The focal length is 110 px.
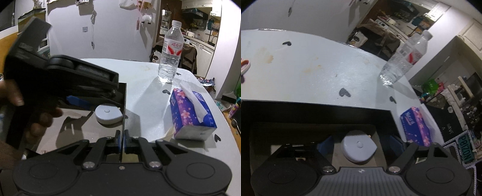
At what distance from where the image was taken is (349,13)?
2.126 ft

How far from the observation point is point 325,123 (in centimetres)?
14.8

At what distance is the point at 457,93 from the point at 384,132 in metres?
1.443

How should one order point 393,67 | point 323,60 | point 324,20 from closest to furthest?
point 323,60, point 393,67, point 324,20

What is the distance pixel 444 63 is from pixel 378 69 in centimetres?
156.8

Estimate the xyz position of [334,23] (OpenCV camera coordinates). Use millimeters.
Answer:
(-215, -704, 703)

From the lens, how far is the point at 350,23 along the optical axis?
0.739 m

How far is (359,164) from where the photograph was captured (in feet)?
0.542

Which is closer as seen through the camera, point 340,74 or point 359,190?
point 359,190

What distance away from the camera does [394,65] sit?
12.45 inches

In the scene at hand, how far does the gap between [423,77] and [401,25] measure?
68.49 inches

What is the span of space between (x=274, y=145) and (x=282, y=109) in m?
0.062

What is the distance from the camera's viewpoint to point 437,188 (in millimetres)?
36

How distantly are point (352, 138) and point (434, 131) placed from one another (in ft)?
0.612

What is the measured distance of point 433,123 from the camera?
0.712ft

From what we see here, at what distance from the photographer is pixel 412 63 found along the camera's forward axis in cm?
29.1

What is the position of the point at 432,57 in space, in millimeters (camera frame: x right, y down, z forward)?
(959, -707, 1183)

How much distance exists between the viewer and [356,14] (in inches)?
26.36

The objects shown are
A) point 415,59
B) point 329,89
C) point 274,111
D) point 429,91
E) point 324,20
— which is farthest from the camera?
point 429,91

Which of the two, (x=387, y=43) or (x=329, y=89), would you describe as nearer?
(x=329, y=89)

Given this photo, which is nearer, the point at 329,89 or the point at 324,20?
the point at 329,89

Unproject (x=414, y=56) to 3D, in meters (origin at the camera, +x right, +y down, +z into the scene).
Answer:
(0.155, -0.154, 0.271)

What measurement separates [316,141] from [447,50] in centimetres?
178.5
